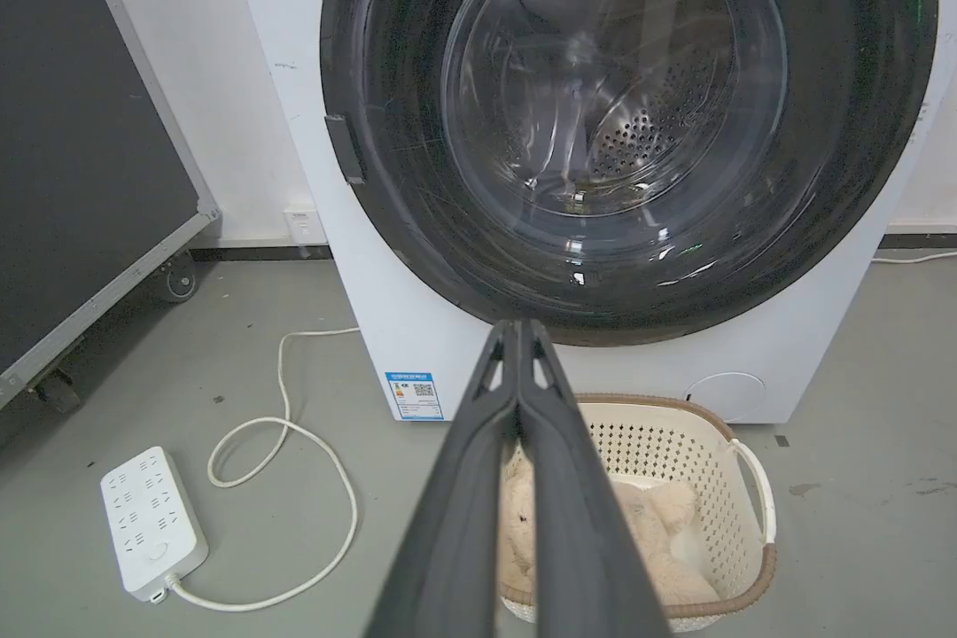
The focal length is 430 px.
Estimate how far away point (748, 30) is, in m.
0.361
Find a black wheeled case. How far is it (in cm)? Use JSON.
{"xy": [63, 178], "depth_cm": 72.4}
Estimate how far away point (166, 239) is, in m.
0.950
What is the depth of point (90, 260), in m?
0.784
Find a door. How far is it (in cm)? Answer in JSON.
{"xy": [409, 213], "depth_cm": 42.8}
